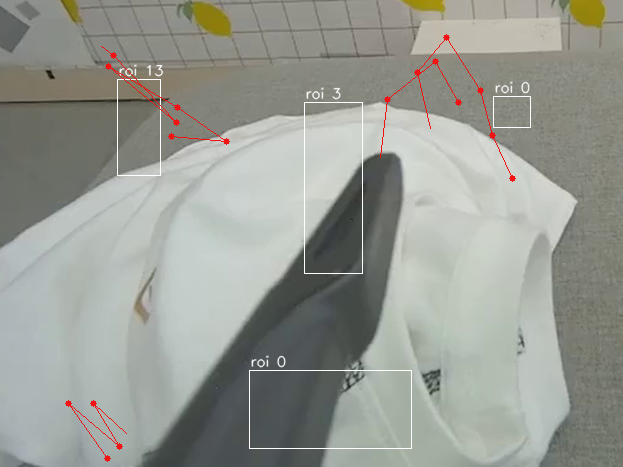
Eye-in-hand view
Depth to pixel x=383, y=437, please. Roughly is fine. 195mm.
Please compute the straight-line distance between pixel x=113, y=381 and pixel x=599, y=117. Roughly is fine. 273mm.
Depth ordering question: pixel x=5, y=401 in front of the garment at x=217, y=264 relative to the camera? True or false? False.
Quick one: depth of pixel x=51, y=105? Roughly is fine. 1284mm.
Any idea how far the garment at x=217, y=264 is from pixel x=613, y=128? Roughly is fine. 232mm.
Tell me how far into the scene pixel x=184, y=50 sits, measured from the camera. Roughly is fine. 1109mm.
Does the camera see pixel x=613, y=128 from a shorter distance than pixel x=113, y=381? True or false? False.
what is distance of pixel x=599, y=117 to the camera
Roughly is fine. 337mm.
